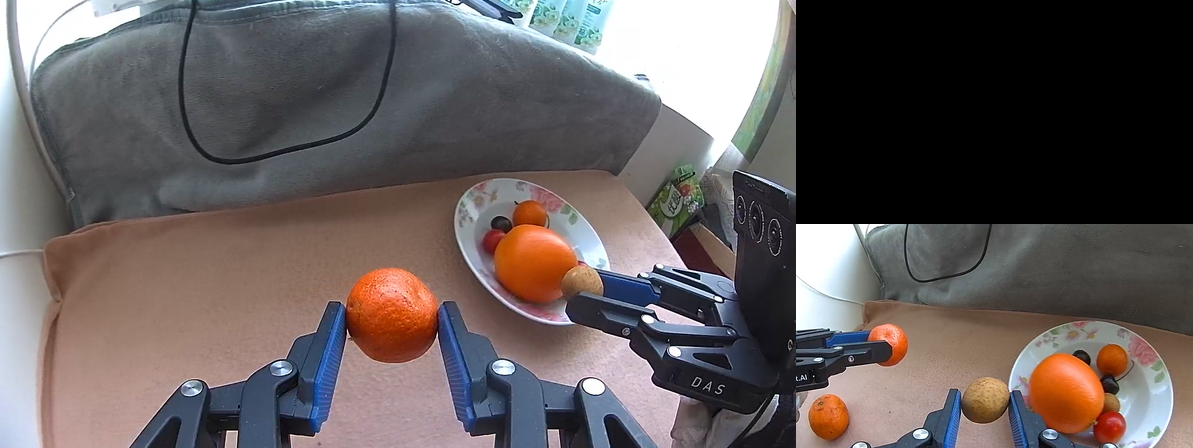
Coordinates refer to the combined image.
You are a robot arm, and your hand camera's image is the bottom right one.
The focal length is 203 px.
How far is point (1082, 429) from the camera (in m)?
0.146
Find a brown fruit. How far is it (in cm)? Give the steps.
Location: (985, 400)
Edge pixels: (985, 377), (985, 424)
Size in pixels = 424 - 377 = 47 px
True size ≈ 2.7 cm
Distance from the camera = focal length · true size / size in pixels = 203 · 2.7 / 47 = 11.7 cm
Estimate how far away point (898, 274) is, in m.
0.402
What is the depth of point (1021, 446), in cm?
7.7
